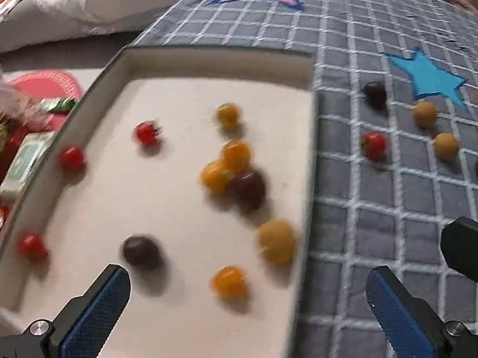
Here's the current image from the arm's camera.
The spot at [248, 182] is 2.1 cm above the work surface.
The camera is 18.4 cm above the work surface.
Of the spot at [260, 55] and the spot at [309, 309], the spot at [260, 55] is higher.
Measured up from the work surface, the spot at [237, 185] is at 1.9 cm.
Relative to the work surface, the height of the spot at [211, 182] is 1.6 cm.
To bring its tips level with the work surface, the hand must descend 5.4 cm.
